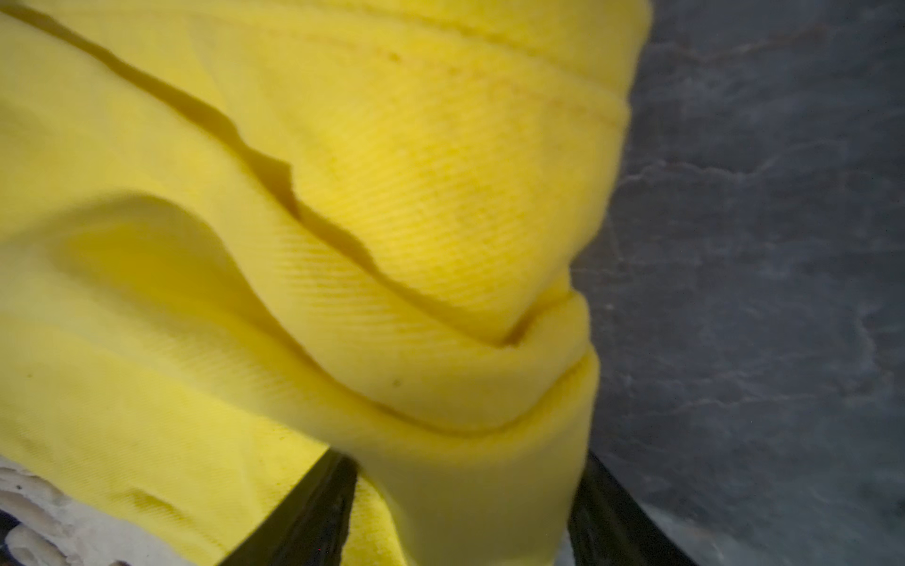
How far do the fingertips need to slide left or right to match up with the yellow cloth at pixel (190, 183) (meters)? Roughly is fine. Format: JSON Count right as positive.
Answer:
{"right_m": -0.07}
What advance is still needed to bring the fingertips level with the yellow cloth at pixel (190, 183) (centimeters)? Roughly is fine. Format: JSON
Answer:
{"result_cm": 2}
